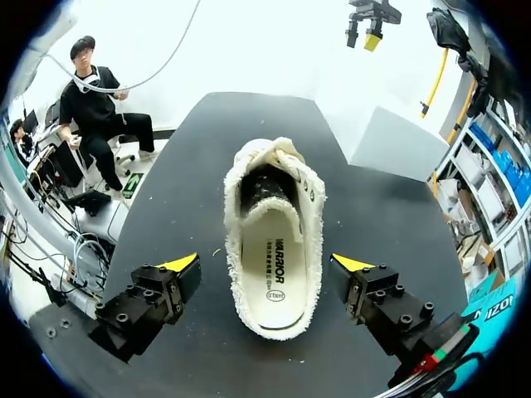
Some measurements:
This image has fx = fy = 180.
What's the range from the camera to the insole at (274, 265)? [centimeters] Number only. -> 16.4
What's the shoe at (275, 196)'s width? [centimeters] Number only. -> 7.6
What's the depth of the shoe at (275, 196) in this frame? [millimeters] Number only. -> 140
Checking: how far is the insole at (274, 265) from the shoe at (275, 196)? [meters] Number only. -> 0.072
